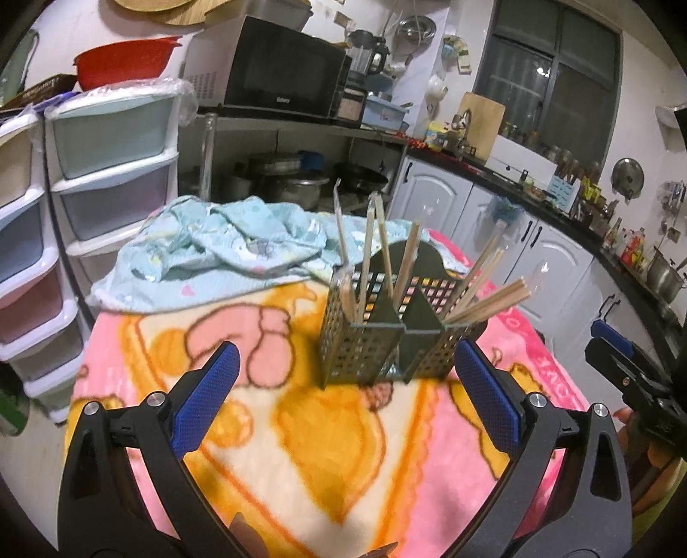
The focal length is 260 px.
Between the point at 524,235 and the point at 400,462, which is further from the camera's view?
the point at 524,235

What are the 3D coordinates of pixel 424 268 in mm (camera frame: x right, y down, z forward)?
(94, -6, 300)

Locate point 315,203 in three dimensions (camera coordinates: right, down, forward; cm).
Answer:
(-10.7, -27.4, 101.1)

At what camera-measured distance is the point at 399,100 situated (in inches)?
59.27

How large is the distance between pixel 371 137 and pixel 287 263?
855 millimetres

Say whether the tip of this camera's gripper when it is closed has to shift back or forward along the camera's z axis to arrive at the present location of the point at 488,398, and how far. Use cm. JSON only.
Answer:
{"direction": "back", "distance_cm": 5.5}

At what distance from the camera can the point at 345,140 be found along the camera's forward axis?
1.489 meters

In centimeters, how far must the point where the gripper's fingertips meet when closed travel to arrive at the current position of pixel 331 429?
17.0

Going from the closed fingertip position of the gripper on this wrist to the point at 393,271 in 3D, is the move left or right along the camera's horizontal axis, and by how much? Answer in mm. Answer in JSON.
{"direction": "right", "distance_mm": 57}

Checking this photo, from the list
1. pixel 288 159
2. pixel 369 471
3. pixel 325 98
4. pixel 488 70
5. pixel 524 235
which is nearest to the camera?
pixel 369 471

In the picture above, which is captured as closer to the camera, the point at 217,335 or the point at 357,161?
the point at 217,335

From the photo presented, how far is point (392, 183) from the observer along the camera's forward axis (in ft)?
4.915

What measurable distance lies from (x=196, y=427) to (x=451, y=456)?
0.286 m

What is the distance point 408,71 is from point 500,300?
5.960 feet

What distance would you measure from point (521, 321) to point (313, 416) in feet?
1.614

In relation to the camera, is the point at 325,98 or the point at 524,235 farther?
the point at 524,235

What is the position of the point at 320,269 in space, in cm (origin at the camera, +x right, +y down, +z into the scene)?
(-3.7, -0.6, 44.1)

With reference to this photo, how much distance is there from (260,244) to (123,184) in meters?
0.397

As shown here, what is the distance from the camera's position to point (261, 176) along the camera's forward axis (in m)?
0.910

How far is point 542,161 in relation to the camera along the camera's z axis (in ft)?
4.399

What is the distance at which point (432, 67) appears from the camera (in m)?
1.290

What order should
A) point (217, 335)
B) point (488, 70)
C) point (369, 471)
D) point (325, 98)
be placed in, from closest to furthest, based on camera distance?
point (369, 471) → point (217, 335) → point (325, 98) → point (488, 70)

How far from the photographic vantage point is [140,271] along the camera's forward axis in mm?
317

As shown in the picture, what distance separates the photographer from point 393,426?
0.257 meters

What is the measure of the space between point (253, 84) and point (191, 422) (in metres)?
0.716

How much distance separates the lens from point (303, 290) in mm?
413

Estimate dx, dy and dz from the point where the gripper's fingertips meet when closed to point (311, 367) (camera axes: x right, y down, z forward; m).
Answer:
(-0.038, 0.078, 0.172)
